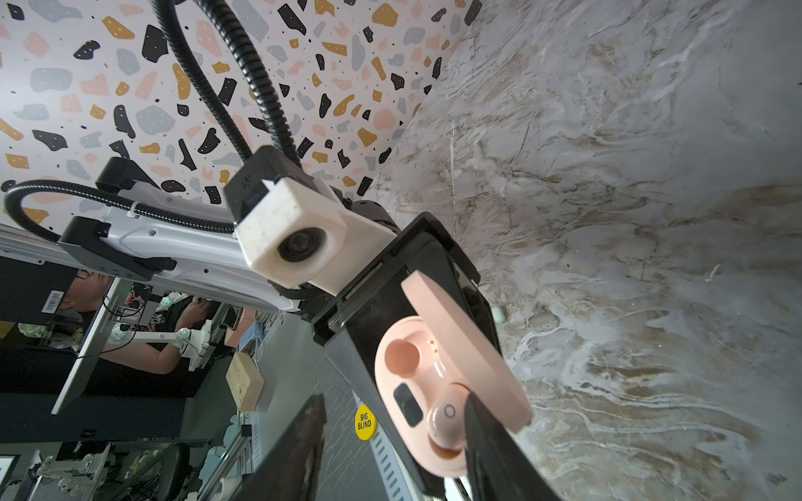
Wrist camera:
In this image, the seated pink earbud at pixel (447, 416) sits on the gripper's right.
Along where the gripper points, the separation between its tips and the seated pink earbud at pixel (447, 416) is 0.006 m.
